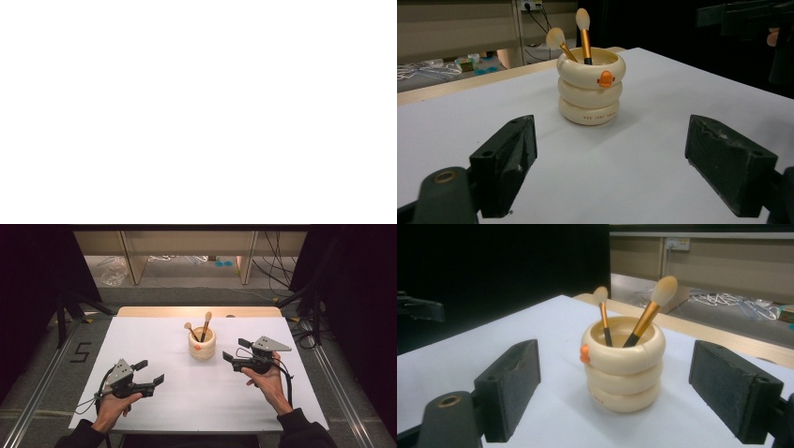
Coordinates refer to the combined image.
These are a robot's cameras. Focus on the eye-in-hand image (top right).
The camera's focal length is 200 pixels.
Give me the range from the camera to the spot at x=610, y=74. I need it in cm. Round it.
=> 27 cm.
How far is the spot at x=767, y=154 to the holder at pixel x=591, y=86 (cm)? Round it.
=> 23 cm.
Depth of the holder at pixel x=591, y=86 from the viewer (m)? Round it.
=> 0.28 m.
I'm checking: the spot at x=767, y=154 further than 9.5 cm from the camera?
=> No.
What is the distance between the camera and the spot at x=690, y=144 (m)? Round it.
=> 0.10 m.
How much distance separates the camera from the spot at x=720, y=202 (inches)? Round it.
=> 9 in.
